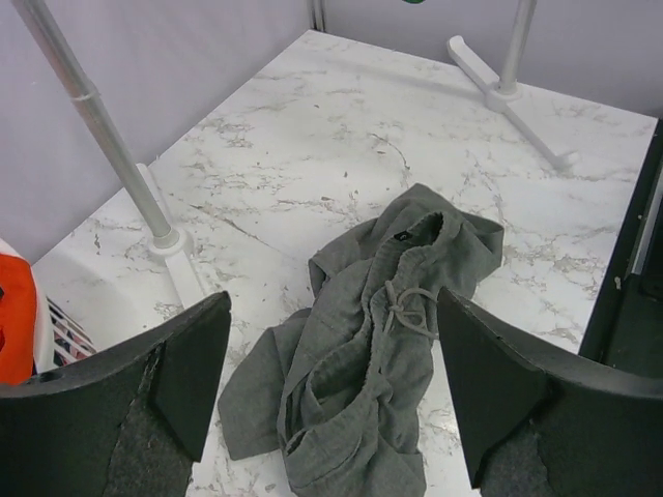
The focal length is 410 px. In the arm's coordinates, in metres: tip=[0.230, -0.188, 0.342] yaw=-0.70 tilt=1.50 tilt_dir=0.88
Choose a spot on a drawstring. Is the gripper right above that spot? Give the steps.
Drawstring: at (397, 311)
Where the gripper would land: (377, 446)
Offset right in the image: about 0.031 m
Offset up in the image: about 0.136 m
Image right, in the arm's axes = (cos(yaw), sin(yaw)) = (cos(-0.70), sin(-0.70)) = (0.765, -0.644)
Image up, in the arm's axes = (-sin(yaw), cos(yaw)) = (0.644, 0.765)
Move = offset right * image right + offset up * image up = 0.031 * (0.765, -0.644) + 0.136 * (0.644, 0.765) = (0.111, 0.084) m
Target = tip + move = (0.230, -0.188) + (0.111, 0.084) = (0.341, -0.104) m
Length of the move = sqrt(0.111^2 + 0.084^2) = 0.139 m
Lined up (within 0.02 m)? 0.139 >= 0.02, so no
